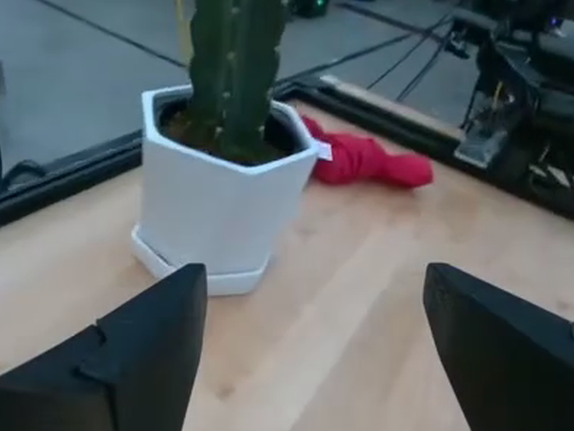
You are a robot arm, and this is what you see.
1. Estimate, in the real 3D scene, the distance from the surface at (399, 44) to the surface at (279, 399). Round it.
That's roughly 184 in.
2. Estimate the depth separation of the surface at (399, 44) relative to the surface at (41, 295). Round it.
Approximately 164 in.
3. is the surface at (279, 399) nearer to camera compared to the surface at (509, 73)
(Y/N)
Y.
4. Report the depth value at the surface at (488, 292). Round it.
Close to 3 in.
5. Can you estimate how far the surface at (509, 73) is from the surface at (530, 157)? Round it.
The distance is about 6 in.
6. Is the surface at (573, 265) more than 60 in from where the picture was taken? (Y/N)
N.
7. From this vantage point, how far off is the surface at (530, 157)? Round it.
About 27 in.
